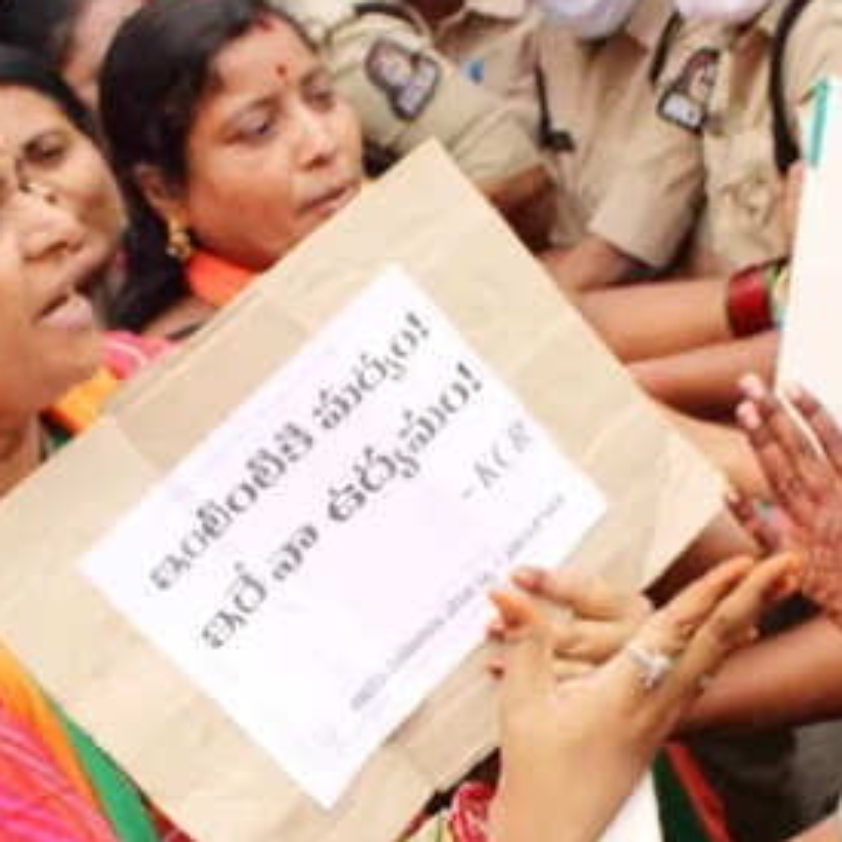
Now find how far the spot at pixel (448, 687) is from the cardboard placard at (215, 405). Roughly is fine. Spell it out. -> twenty centimetres
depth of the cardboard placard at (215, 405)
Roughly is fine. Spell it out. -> one hundred twenty-two centimetres
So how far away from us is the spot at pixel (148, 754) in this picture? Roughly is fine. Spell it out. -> one hundred eighteen centimetres
